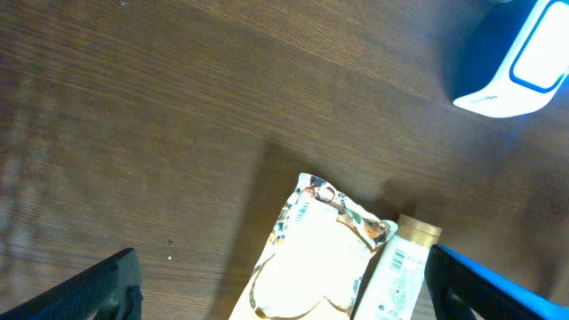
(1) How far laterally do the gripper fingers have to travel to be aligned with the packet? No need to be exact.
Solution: Right 2 in
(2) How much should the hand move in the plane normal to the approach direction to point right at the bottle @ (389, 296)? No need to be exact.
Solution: Right 5 in and down 8 in
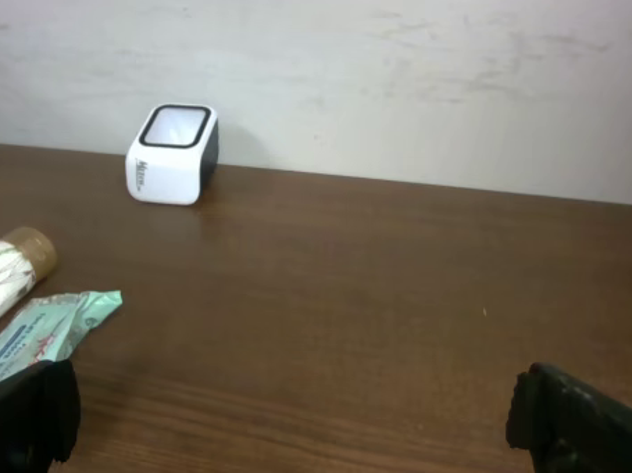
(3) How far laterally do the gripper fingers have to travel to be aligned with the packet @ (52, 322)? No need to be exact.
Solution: Left 6 in
